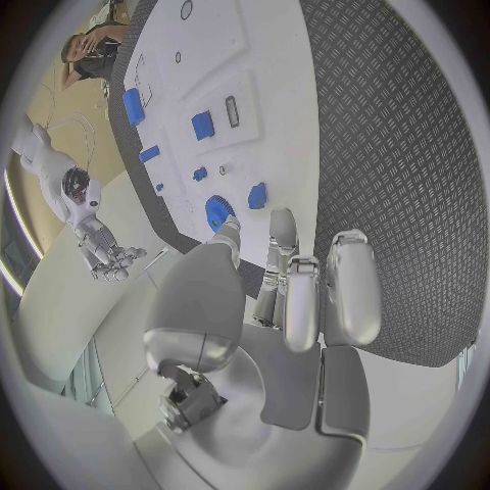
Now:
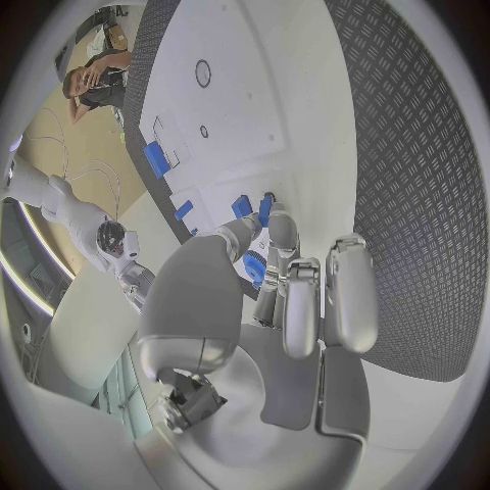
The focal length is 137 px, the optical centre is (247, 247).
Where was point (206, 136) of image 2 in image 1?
[179, 61]
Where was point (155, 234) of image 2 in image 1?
[128, 217]
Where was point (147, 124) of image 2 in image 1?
[131, 74]
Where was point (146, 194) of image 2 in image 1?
[123, 174]
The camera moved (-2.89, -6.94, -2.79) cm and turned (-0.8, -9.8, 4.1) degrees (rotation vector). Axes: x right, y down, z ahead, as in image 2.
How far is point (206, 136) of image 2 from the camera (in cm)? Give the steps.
Match in image 1: (179, 61)
Lens distortion: too large to triangulate
Depth by eye ≈ 13.0 cm
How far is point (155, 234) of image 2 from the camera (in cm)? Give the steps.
Match in image 1: (128, 217)
Lens distortion: too large to triangulate
Depth by eye ≈ 140.2 cm
